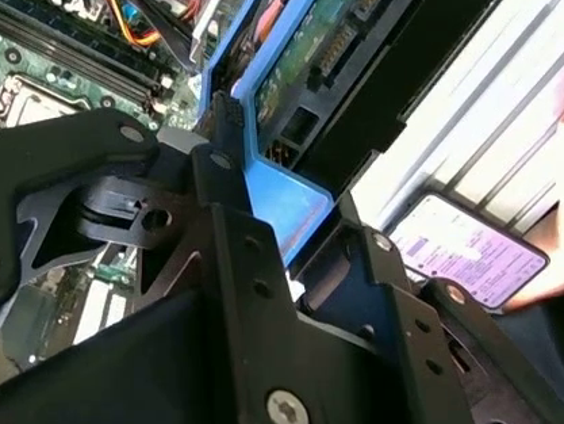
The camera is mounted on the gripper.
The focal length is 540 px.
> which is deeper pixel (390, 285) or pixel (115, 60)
pixel (115, 60)
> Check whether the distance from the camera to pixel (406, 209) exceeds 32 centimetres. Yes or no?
yes
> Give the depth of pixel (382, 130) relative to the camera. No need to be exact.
13 centimetres
